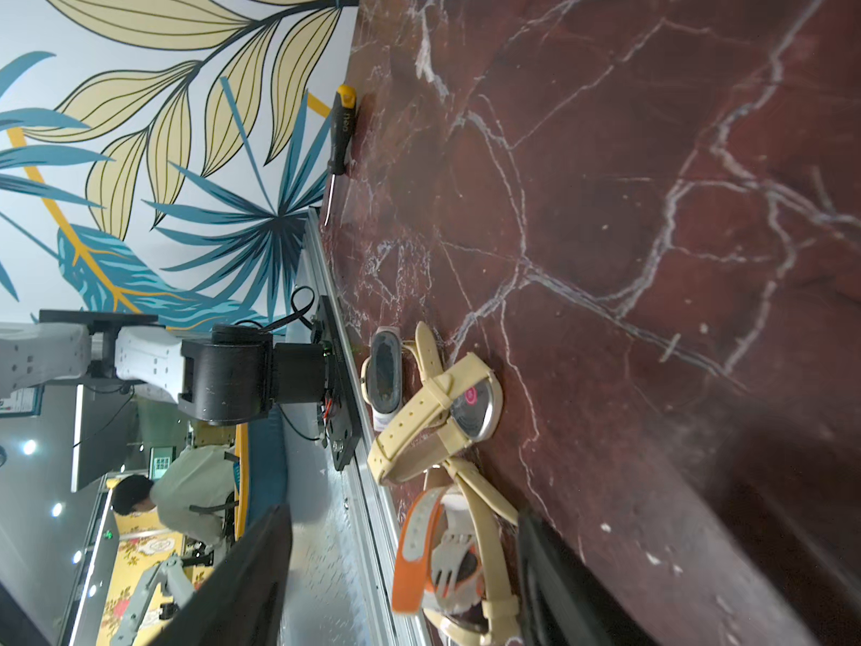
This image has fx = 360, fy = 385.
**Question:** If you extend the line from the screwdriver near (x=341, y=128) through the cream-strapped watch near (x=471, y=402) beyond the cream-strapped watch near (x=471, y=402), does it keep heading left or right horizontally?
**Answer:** right

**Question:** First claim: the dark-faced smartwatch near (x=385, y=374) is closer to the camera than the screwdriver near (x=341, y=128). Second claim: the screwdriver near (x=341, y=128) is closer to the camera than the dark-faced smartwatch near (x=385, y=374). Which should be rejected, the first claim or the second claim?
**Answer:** the second claim

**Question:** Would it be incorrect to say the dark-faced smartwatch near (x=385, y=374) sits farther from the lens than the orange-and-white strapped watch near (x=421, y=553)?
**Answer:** no

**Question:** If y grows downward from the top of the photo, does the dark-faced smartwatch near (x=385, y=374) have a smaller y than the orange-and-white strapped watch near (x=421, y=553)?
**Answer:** yes

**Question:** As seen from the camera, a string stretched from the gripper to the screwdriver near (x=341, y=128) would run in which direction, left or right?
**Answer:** left

